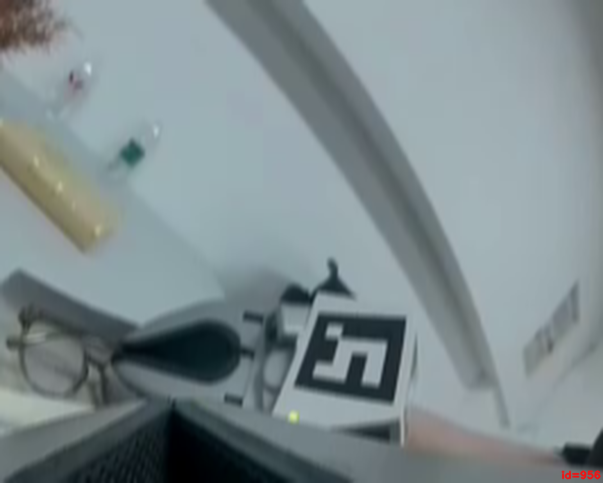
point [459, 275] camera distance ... 1494 mm
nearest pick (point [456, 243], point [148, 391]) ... Point [148, 391]
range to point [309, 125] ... 1136 mm
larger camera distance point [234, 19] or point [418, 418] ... Point [234, 19]
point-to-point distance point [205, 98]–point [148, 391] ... 948 mm
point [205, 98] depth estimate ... 962 mm
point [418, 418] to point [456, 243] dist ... 1274 mm
